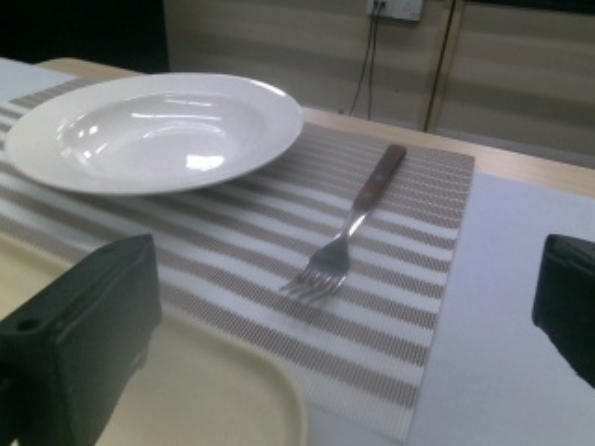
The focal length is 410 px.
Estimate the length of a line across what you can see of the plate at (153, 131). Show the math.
True size ≈ 20.4 cm
Edge pixels: (4, 143), (303, 124)
Size in the image = √((303 - 4)² + (143 - 124)²) = 300 px
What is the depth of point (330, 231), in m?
0.260
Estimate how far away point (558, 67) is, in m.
1.191
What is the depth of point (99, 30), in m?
1.054
